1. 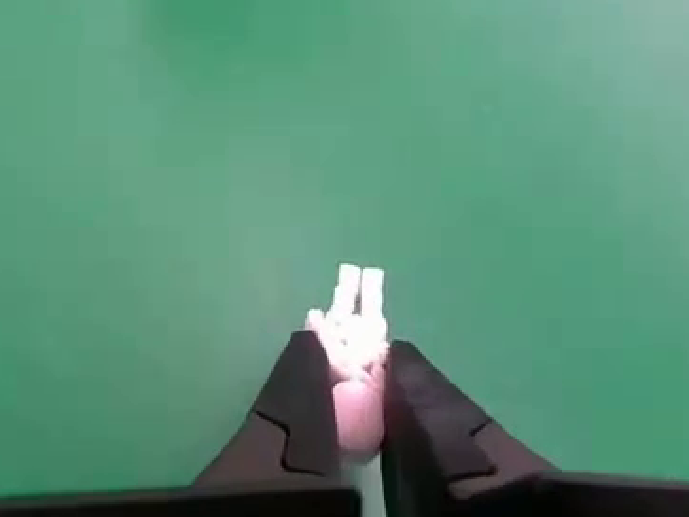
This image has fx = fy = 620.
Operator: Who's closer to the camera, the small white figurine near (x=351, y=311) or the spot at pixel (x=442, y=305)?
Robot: small white figurine near (x=351, y=311)
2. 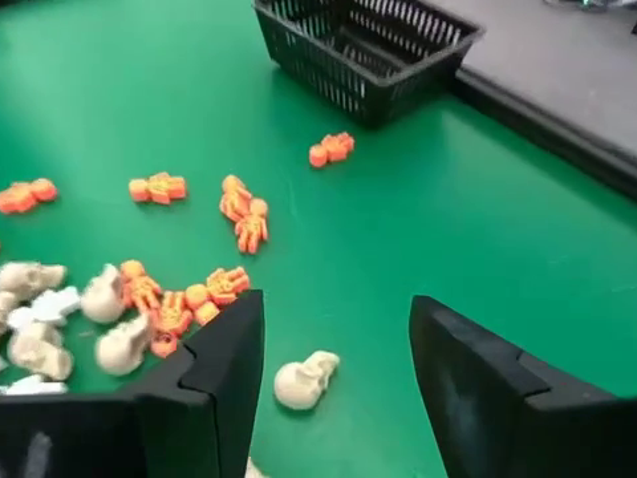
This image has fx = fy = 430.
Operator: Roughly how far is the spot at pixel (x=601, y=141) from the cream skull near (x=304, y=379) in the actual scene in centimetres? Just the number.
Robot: 26.3
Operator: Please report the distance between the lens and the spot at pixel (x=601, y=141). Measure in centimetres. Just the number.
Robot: 30.5
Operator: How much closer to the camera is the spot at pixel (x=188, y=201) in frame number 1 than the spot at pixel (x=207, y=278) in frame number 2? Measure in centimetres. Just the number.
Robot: 9.5
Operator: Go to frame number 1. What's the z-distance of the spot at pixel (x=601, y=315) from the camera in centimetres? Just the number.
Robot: 15.4
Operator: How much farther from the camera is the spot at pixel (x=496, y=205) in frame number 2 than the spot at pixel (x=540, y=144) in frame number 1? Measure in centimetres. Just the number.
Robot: 10.0
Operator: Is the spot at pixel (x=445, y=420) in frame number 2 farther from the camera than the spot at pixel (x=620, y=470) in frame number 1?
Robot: no
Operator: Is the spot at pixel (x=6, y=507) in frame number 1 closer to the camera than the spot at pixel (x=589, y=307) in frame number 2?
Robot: yes
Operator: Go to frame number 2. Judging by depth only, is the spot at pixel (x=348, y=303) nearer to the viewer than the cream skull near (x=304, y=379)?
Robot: no
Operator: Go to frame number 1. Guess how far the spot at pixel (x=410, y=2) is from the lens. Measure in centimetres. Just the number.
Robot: 19.8
